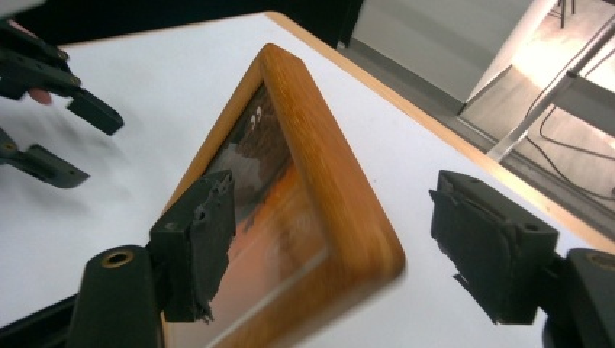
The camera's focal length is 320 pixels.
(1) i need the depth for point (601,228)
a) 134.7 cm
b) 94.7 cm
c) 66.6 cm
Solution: a
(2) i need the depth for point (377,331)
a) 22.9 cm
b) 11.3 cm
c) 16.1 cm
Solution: a
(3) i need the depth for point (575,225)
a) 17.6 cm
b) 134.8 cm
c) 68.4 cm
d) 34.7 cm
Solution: d
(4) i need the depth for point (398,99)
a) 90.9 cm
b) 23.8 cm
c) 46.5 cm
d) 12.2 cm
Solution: c
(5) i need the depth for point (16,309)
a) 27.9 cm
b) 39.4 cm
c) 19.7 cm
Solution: c
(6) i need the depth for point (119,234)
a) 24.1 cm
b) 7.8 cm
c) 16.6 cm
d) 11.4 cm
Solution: a
